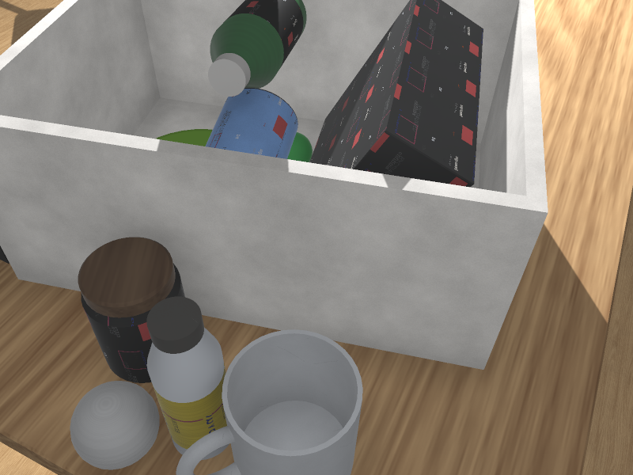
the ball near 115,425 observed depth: 0.38 meters
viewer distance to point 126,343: 0.41 meters
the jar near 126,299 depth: 0.39 meters
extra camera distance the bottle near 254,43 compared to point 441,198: 0.12 meters
